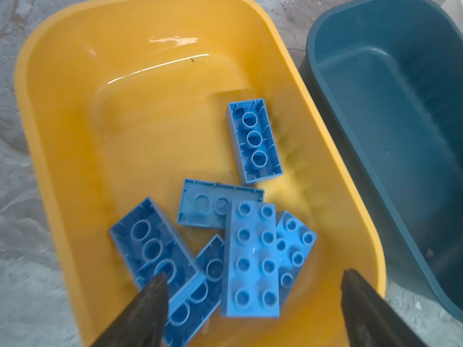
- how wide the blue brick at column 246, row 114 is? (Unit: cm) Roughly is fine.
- About 3 cm.
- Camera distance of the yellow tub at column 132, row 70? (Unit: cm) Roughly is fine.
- About 21 cm.
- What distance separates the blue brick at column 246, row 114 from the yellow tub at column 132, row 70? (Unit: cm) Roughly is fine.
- About 10 cm.
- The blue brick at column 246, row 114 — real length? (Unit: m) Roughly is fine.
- About 0.06 m.
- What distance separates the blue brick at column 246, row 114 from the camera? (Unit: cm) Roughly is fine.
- About 20 cm.
